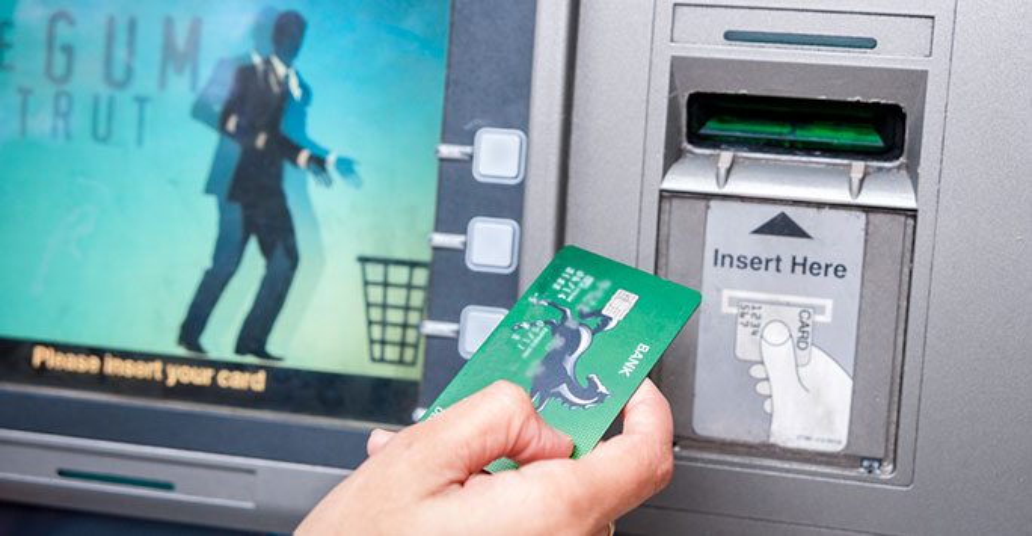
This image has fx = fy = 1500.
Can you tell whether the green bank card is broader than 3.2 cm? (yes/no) Yes.
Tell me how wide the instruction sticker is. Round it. 6 cm.
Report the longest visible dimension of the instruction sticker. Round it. 9 cm.
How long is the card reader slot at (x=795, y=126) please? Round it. 9 cm.
